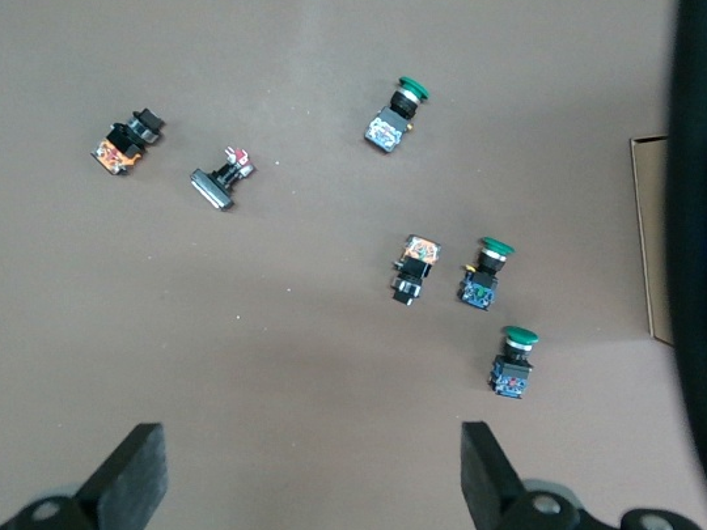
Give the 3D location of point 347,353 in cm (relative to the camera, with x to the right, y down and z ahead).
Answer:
(-0.7, 10.4, 59.8)

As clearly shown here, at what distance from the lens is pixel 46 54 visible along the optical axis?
534 millimetres

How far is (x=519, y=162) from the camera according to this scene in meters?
0.58

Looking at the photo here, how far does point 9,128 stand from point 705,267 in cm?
64.9

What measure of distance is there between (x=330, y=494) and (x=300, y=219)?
337mm

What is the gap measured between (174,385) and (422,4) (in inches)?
20.31

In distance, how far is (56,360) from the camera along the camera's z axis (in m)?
0.58

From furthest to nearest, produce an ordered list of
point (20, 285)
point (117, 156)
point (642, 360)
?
point (642, 360), point (20, 285), point (117, 156)

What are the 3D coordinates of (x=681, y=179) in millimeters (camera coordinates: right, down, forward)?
(190, -50, 293)

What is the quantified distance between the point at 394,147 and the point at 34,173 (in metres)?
0.40

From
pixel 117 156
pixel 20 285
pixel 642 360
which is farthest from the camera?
pixel 642 360

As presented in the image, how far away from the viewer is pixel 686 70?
0.29m

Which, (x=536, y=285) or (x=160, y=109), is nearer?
(x=160, y=109)

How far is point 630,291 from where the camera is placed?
605mm

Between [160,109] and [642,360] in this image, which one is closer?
[160,109]

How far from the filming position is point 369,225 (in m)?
0.58

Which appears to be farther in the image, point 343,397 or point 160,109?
point 343,397

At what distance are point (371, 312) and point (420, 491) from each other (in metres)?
0.23

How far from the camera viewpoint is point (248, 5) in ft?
1.77

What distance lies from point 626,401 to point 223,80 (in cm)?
60.9

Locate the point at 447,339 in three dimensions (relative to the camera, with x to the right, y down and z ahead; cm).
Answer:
(11.0, 8.8, 60.2)

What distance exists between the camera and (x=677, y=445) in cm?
63.7

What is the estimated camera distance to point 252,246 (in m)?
0.57
